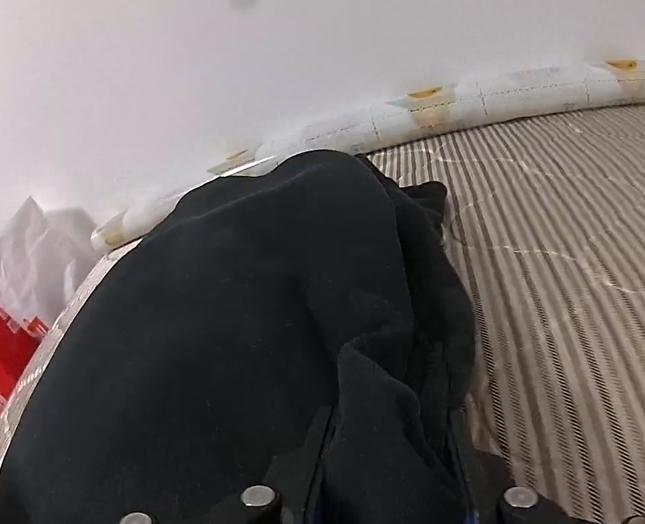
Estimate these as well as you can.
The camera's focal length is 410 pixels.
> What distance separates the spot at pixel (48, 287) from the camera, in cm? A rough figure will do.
I'd say 64 centimetres.
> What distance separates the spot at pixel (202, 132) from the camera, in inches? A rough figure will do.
Roughly 23 inches from the viewpoint.
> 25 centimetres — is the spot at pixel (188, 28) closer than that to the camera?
No
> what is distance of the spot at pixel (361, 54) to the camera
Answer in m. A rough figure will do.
About 0.48 metres from the camera.
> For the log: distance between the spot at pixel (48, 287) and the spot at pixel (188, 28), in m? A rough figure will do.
About 0.50 metres apart.
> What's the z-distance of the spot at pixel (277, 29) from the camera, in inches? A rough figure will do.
The camera is 19 inches from the spot at pixel (277, 29).
